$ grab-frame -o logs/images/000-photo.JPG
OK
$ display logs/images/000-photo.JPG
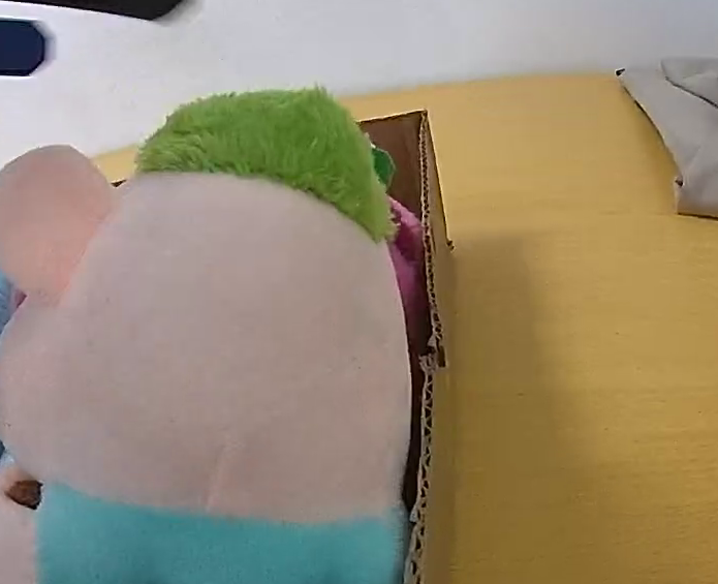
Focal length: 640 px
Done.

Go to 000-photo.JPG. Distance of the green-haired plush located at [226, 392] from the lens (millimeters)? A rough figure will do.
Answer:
110mm
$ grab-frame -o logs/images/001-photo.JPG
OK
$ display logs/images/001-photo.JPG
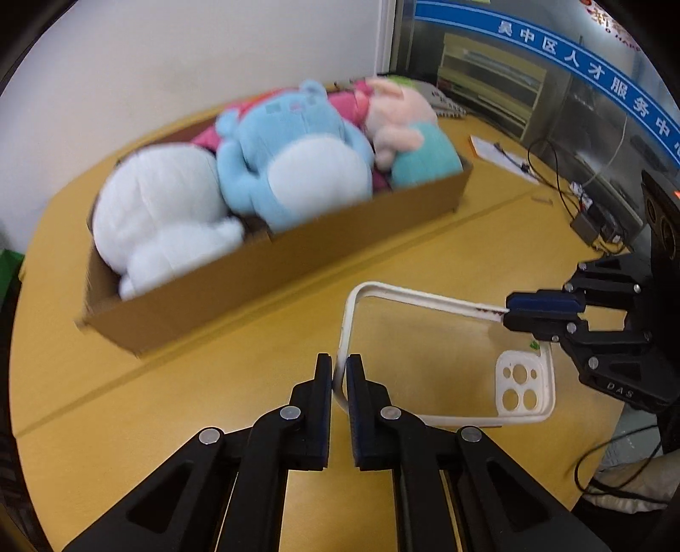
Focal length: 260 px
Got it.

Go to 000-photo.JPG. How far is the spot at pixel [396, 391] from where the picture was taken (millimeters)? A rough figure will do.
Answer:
132mm
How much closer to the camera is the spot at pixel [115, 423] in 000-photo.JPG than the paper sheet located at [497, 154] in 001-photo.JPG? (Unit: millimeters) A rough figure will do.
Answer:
360mm
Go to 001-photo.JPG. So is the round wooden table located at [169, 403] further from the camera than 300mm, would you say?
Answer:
No
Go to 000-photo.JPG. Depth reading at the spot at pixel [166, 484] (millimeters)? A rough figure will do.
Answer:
105mm
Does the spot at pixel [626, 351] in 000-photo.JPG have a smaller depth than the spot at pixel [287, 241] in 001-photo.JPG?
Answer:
No
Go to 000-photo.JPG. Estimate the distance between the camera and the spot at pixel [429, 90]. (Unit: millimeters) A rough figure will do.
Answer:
737mm
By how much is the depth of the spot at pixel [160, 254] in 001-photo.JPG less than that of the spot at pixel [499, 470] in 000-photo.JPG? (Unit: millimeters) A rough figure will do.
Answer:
62mm
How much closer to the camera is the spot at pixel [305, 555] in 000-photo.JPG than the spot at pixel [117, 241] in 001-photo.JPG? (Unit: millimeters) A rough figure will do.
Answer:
58mm
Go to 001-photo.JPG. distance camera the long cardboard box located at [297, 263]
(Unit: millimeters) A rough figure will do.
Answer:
228mm
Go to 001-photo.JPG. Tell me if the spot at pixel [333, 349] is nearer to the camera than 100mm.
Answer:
No
